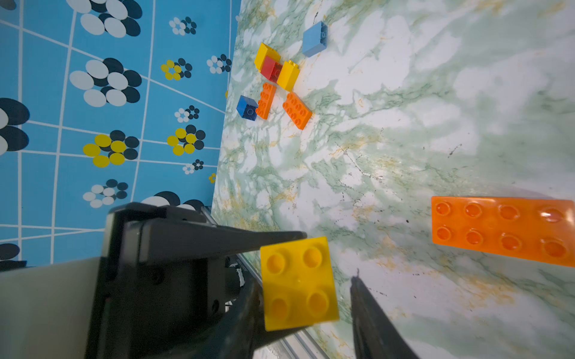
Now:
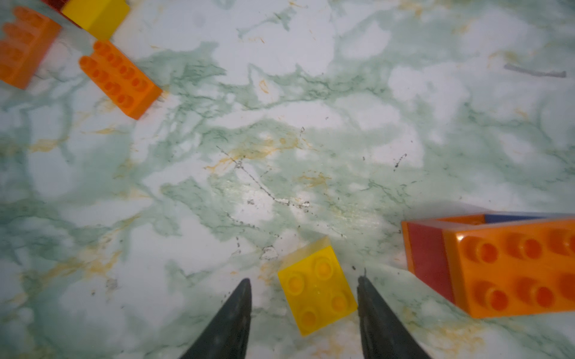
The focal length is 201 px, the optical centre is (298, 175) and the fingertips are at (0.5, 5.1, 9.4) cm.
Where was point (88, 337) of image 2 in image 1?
[287, 225]
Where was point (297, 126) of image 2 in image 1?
[379, 127]
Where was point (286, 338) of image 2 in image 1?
[364, 250]
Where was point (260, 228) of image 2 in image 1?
[354, 188]
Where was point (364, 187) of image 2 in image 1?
[421, 168]
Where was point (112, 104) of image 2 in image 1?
[293, 123]
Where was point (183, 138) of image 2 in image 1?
[320, 138]
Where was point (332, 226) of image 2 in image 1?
[395, 193]
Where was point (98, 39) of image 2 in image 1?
[288, 92]
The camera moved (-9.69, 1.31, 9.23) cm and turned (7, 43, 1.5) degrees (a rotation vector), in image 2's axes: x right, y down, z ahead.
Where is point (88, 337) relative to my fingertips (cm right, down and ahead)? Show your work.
Match in image 1: (287, 225)
Lens distortion: small
Without the rotation = (287, 225) rotated by (-7, -43, -1.5) degrees = (85, 286)
Disparity in y = 286 - 337 = -51 px
Pixels from centre = 286 - 175 = 111 px
Depth = (focal length * move down - pixels from centre * move ahead) / disparity = (201 * 1.31 - 111 * 9.23) / (-51) = (263.31 - 1024.53) / (-51) = -761.22 / (-51) = 14.9 cm
Right of the camera ≈ -15.7 cm
Down from the camera ≈ 11.2 cm
Offset = (right, down, depth) - fingertips = (-15.7, 11.2, 14.9) - (0.5, 5.1, 9.4) = (-16.2, 6.1, 5.5) cm
Between the fingers? no
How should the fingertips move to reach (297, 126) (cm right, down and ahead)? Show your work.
Match in image 1: (379, 127)
Lens distortion: small
Without the rotation = (379, 127) rotated by (-7, -43, -1.5) degrees = (219, 154)
Disparity in x = 219 - 297 = -78 px
Pixels from centre = 219 - 298 = -79 px
Depth = (focal length * move right - pixels from centre * move ahead) / disparity = (201 * (-9.69) - (-79) * 9.23) / (-78) = (-1947.69 - (-729.17)) / (-78) = -1218.52 / (-78) = 15.6 cm
Right of the camera ≈ -0.1 cm
Down from the camera ≈ -3.6 cm
Offset = (right, down, depth) - fingertips = (-0.1, -3.6, 15.6) - (0.5, 5.1, 9.4) = (-0.6, -8.7, 6.2) cm
Between the fingers? no
